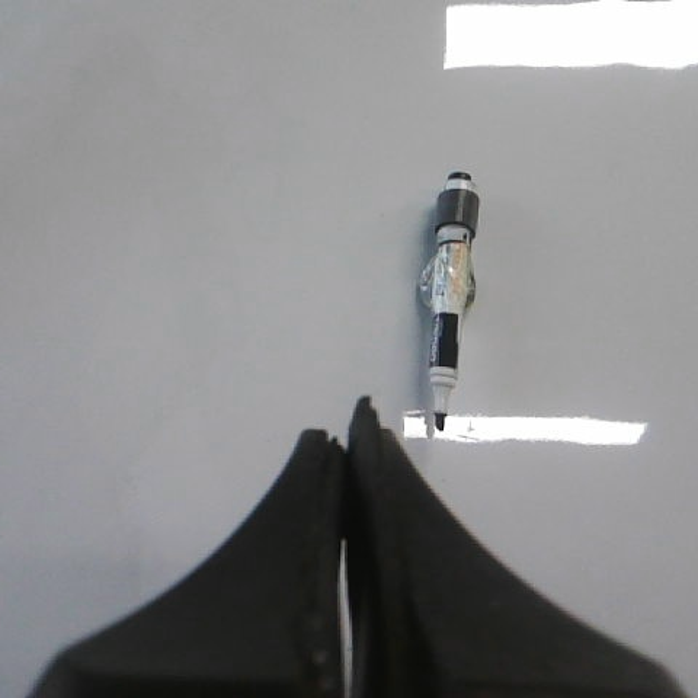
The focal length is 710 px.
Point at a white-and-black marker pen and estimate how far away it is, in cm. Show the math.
Position in the image: (447, 279)
Endpoints: (441, 429), (453, 174)
Span in pixels = √((453 - 441)² + (429 - 174)²) = 255 px
True span ≈ 14.2 cm
Distance = focal length × true span / span in pixels = 710 × 14.2 / 255 = 39.5 cm
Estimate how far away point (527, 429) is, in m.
0.378
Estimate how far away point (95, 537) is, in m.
0.362
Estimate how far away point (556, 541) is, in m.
0.364
